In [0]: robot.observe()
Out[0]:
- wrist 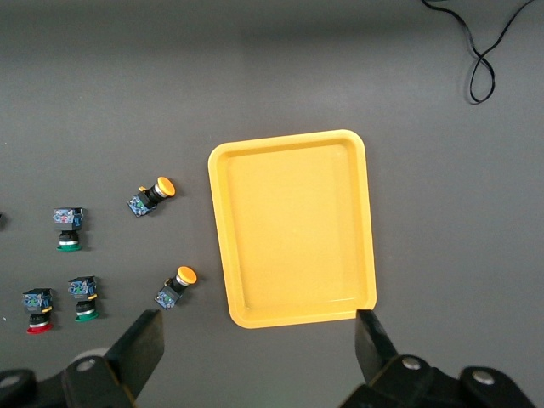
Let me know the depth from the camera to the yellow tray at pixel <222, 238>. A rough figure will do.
576 mm
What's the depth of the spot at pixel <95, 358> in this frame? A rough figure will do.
110 mm
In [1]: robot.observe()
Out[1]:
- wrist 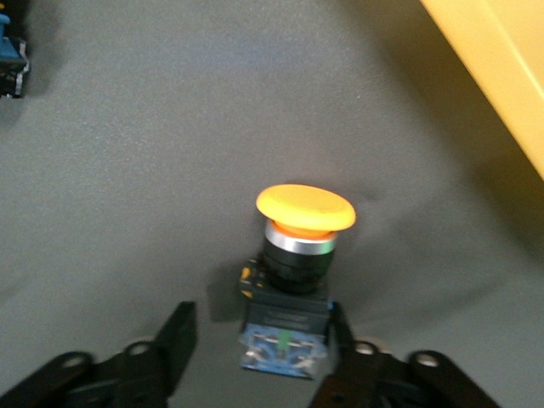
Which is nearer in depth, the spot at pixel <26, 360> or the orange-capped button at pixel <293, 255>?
the orange-capped button at pixel <293, 255>
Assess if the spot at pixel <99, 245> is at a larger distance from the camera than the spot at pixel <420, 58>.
yep
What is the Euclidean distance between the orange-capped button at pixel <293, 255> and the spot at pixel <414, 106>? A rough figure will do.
80 mm
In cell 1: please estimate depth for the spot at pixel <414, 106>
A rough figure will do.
137 mm
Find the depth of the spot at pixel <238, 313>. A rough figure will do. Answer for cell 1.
168 mm
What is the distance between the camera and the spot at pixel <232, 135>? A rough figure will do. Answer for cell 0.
583 mm
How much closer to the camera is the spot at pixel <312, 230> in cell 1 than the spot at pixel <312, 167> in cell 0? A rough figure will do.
458 mm
